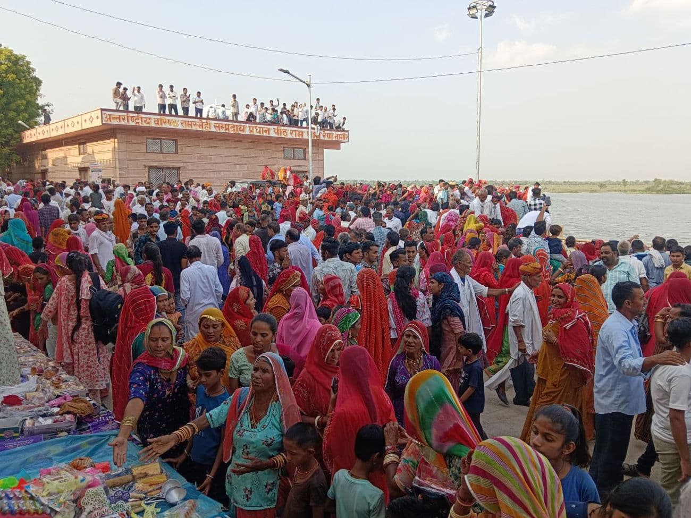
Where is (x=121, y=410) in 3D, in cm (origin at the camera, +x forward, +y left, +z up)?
(436, 181, -123)

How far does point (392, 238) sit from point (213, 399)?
15.1 feet

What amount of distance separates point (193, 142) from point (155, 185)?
2.80 meters

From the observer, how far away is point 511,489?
173 cm

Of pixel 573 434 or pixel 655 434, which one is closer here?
pixel 573 434

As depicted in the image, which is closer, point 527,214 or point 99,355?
point 99,355

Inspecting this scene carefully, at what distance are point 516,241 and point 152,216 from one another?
21.4ft

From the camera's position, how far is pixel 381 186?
59.7ft

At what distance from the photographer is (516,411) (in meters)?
5.66

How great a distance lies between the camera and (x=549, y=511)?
5.72 feet

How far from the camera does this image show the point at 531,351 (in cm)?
543

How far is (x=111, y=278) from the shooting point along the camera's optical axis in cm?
671

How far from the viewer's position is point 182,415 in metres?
3.50

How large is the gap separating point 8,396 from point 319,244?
236 inches

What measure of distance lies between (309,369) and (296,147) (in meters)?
26.5

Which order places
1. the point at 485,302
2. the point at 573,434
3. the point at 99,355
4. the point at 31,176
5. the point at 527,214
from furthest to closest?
the point at 31,176 > the point at 527,214 > the point at 485,302 > the point at 99,355 > the point at 573,434

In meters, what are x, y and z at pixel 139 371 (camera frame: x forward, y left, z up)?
(3.29, 1.26, -0.68)

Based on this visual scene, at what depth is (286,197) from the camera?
17469 mm

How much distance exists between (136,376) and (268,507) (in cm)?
112

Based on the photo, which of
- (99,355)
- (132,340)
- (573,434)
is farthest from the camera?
(99,355)

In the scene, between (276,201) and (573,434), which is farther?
(276,201)

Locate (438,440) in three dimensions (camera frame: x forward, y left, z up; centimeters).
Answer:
(249, -43, -84)

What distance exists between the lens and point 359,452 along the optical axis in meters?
2.57
